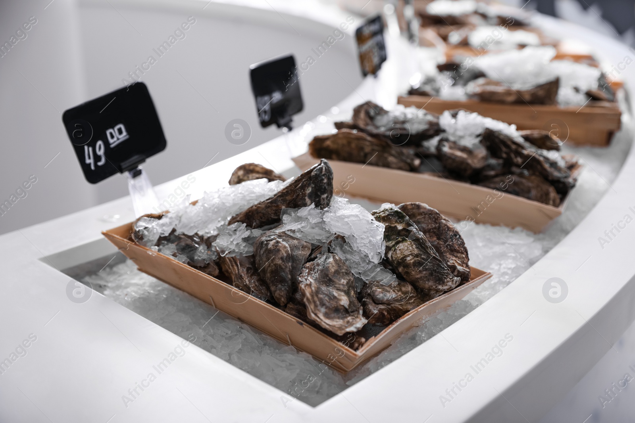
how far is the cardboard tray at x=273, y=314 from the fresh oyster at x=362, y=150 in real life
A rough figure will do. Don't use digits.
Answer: twenty-nine centimetres
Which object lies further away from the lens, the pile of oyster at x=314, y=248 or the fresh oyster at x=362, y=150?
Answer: the fresh oyster
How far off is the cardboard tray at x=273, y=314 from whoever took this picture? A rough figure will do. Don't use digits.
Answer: forty-seven centimetres
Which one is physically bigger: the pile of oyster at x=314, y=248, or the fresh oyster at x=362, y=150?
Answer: the pile of oyster
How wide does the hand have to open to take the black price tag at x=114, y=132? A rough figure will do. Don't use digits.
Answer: nine centimetres
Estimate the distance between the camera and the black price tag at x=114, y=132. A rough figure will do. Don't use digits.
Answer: sixty-four centimetres
